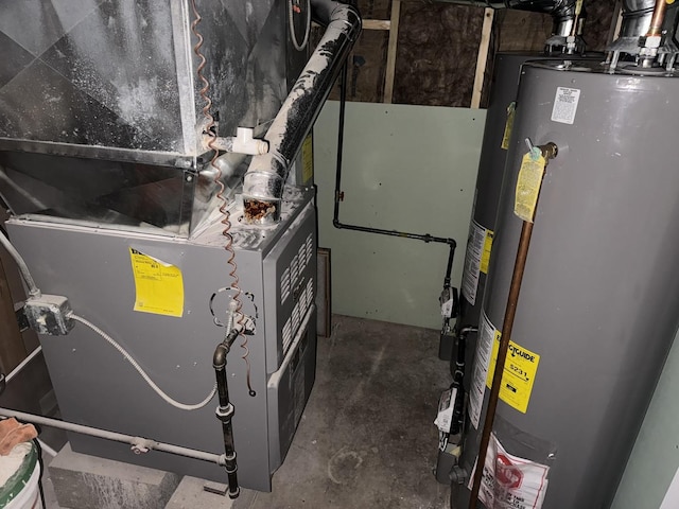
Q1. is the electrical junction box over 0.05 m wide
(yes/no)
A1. yes

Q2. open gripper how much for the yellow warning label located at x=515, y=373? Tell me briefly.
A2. Looks like 0.12 m.

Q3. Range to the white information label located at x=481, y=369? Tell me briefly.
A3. The depth is 1.48 m.

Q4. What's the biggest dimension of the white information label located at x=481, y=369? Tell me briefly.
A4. I'd guess 0.30 m.

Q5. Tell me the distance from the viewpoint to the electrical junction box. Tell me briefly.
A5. About 1.44 m.

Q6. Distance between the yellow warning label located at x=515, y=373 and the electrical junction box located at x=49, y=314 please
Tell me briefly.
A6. About 1.14 m, straight-line.

